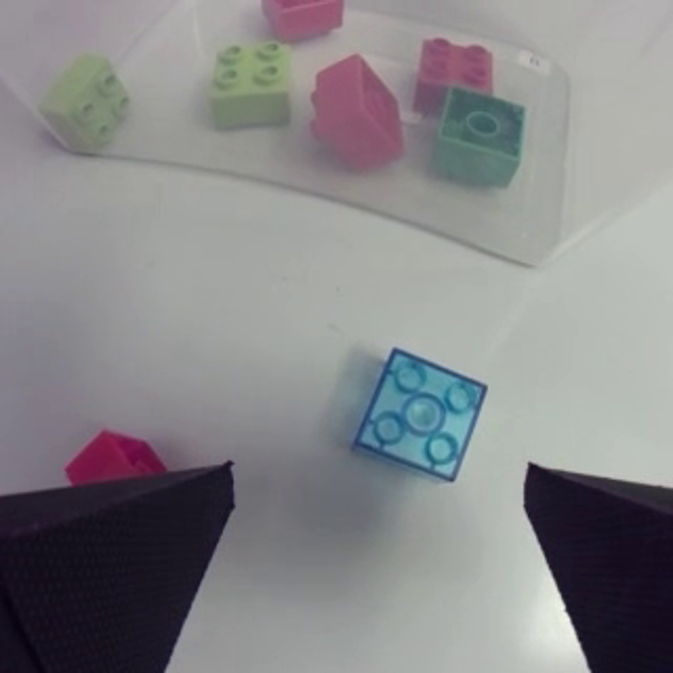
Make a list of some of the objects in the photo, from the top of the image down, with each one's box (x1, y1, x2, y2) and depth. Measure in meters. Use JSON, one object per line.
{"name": "red toy block", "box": [414, 38, 492, 116], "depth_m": 0.093}
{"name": "green toy block", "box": [208, 42, 290, 130], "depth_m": 0.115}
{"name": "red toy block", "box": [311, 55, 404, 170], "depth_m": 0.121}
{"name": "green toy block", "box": [40, 55, 130, 154], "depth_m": 0.132}
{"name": "green toy block", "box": [431, 88, 526, 187], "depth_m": 0.115}
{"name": "translucent blue toy block", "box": [353, 349, 486, 482], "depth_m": 0.138}
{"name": "red toy block", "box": [65, 431, 166, 486], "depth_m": 0.114}

